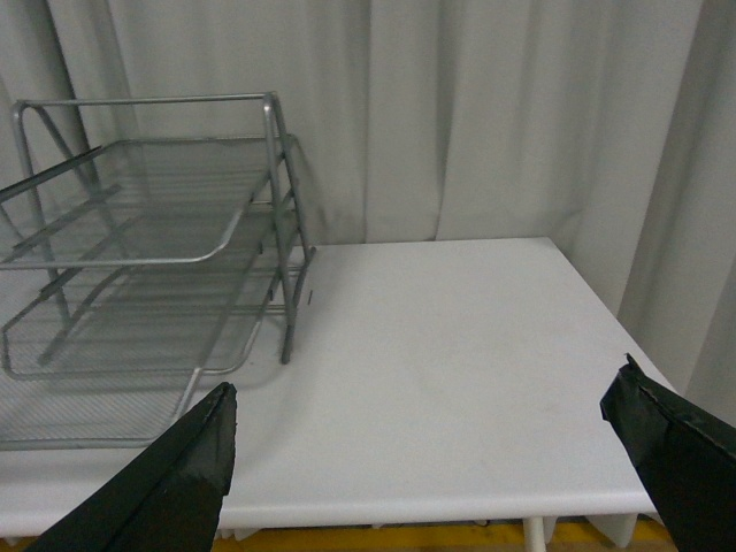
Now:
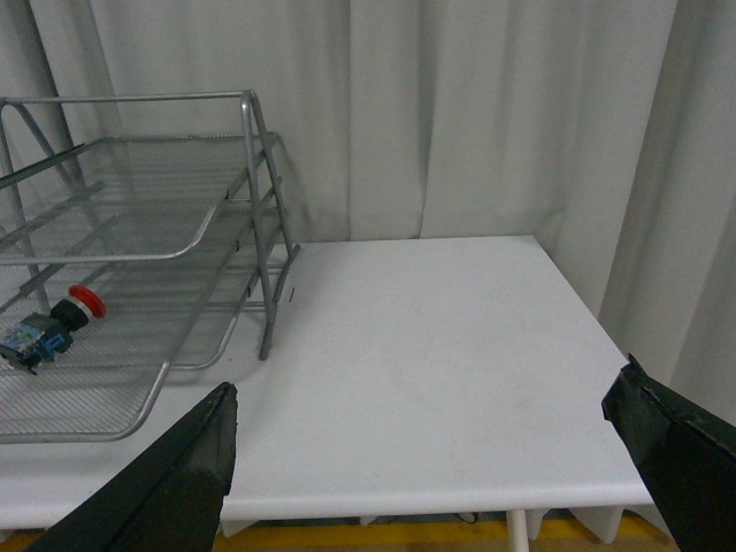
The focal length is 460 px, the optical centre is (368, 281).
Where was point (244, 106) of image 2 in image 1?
[266, 108]
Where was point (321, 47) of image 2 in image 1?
[340, 49]
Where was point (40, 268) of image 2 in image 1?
[59, 272]
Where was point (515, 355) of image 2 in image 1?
[539, 359]
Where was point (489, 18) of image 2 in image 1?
[510, 19]
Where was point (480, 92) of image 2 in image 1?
[499, 93]
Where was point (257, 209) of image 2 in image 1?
[278, 212]
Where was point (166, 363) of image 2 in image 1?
[198, 368]
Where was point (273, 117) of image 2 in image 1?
[290, 119]
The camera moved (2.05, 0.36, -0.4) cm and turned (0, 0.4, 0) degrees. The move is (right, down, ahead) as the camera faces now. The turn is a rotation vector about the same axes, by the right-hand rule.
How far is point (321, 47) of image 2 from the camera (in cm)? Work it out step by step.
Same point in image 1: (340, 49)
Lens distortion: small
With the camera's turn undone = (340, 49) rotated by (0, -0.4, 0) degrees = (337, 49)
Parallax in x = 337 - 321 = 16 px
Pixels from centre = 337 - 368 = -31 px
Depth = (focal length × move right - pixels from centre × move ahead) / parallax = (460 × 2.05 - (-31) × (-0.4)) / 16 = (943 - 12.4) / 16 = 930.6 / 16 = 58.2 cm
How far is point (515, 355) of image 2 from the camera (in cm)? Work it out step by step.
Same point in image 1: (539, 359)
Lens distortion: small
With the camera's turn undone = (539, 359) rotated by (0, -0.4, 0) degrees = (535, 359)
Parallax in x = 535 - 515 = 20 px
Pixels from centre = 535 - 368 = 167 px
Depth = (focal length × move right - pixels from centre × move ahead) / parallax = (460 × 2.05 - 167 × (-0.4)) / 20 = (943 - (-66.8)) / 20 = 1009.8 / 20 = 50.5 cm
